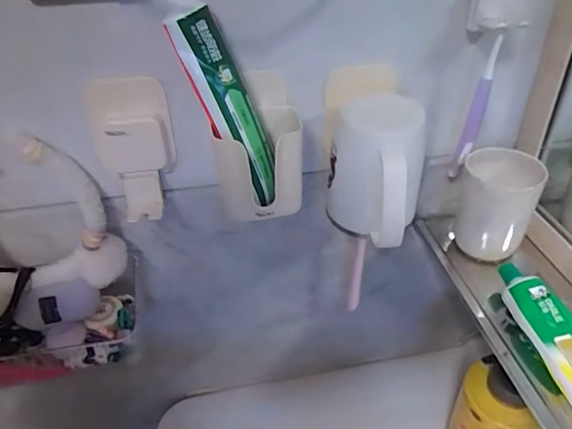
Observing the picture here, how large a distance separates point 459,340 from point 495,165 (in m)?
0.335

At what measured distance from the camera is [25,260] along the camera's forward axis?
48.9 centimetres

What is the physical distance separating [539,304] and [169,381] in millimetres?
465

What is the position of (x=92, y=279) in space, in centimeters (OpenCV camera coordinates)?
(-19.0, 6.4, 47.7)

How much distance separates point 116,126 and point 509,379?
0.461 meters

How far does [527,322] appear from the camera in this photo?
0.416 meters

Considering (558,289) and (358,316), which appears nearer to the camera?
(558,289)

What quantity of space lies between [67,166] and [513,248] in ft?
1.455

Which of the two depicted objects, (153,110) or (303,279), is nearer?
(153,110)

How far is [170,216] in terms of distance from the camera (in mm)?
515

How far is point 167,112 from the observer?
44.4 cm

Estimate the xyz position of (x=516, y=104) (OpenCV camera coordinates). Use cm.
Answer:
(25.0, -11.9, 52.6)

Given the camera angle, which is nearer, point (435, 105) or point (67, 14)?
point (67, 14)

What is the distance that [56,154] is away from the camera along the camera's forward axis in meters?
0.434

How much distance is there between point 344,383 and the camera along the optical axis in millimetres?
690

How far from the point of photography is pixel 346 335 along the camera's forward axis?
683 mm

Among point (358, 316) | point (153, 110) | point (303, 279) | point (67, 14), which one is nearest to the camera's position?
point (67, 14)

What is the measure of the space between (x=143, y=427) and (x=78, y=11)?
0.597 m

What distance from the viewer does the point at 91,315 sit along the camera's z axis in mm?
490

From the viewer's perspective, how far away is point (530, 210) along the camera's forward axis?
46.3 centimetres

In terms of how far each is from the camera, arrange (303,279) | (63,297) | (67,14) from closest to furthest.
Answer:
1. (67,14)
2. (63,297)
3. (303,279)

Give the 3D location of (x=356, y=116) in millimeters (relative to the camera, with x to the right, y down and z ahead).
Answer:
(57, -80, 396)

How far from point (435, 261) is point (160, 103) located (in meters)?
0.409
